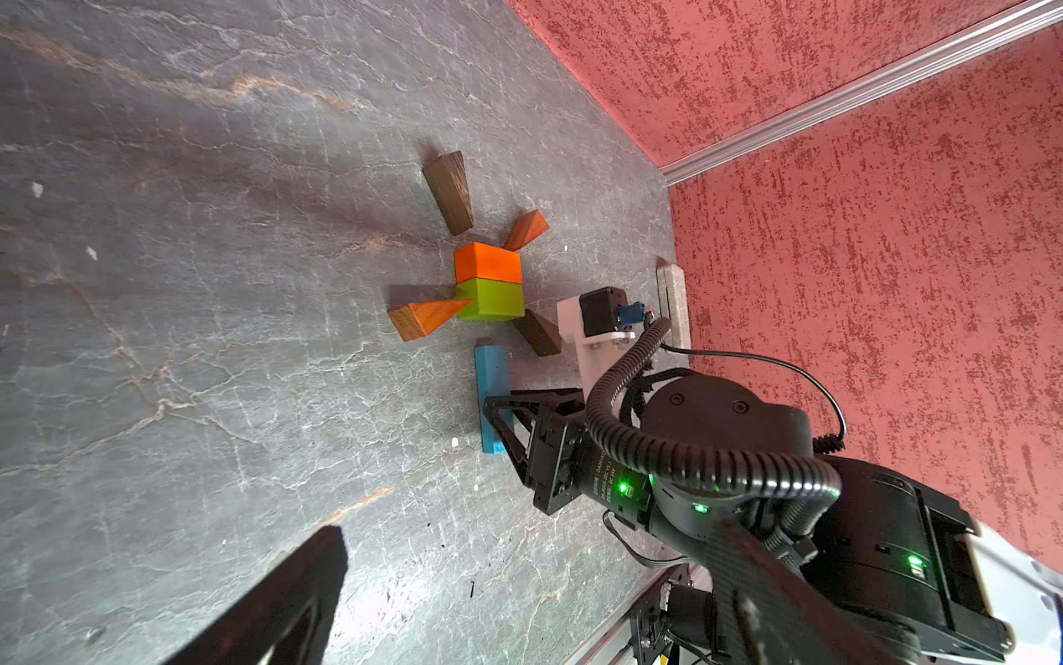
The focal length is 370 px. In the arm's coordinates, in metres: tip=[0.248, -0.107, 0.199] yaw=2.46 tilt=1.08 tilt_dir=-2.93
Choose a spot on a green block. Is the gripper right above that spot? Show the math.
Green block: pixel (491, 299)
Where the gripper would land: (277, 489)
Gap right in the image ≈ 0.135 m
Gap up in the image ≈ 0.139 m
Image right, in the arm's axes = (cos(yaw), sin(yaw)) = (cos(2.46), sin(2.46)) = (-0.777, 0.630)
Image up, in the arm's axes = (-sin(yaw), cos(yaw)) = (-0.630, -0.777)
Move = gap right * image right + gap up * image up = 0.135 * (-0.777, 0.630) + 0.139 * (-0.630, -0.777) = (-0.192, -0.023) m
Target = tip + move = (0.248, -0.107) + (-0.192, -0.023) = (0.056, -0.130) m
Length of the move = sqrt((-0.192)^2 + (-0.023)^2) = 0.193 m
Lined up (within 0.02 m)? 0.193 >= 0.02, so no
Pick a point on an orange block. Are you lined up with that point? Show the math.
Orange block: pixel (488, 262)
Where the gripper would land: (277, 489)
Gap right in the image ≈ 0.129 m
Gap up in the image ≈ 0.170 m
Image right, in the arm's axes = (cos(yaw), sin(yaw)) = (cos(2.46), sin(2.46)) = (-0.777, 0.630)
Image up, in the arm's axes = (-sin(yaw), cos(yaw)) = (-0.630, -0.777)
Move = gap right * image right + gap up * image up = 0.129 * (-0.777, 0.630) + 0.170 * (-0.630, -0.777) = (-0.207, -0.051) m
Target = tip + move = (0.248, -0.107) + (-0.207, -0.051) = (0.041, -0.158) m
Length of the move = sqrt((-0.207)^2 + (-0.051)^2) = 0.213 m
Lined up (within 0.02 m)? 0.213 >= 0.02, so no
